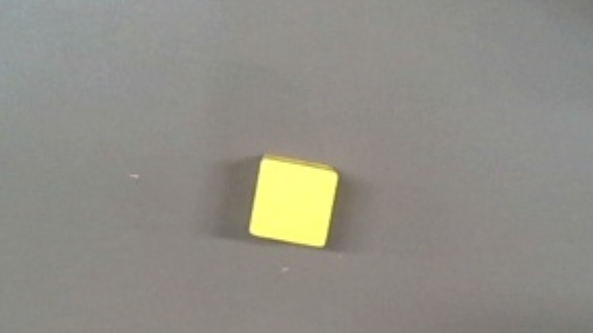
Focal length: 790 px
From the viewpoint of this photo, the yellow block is five hundred millimetres away.
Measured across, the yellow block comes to forty-nine millimetres.
